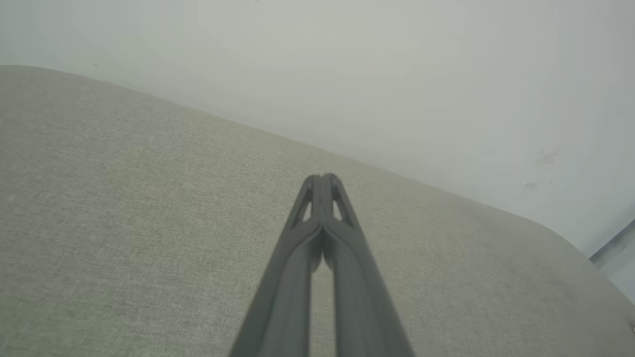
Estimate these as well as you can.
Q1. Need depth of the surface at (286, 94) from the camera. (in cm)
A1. 63.2 cm

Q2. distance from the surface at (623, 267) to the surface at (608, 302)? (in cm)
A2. 81.3 cm

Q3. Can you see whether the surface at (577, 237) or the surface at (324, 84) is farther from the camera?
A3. The surface at (577, 237)

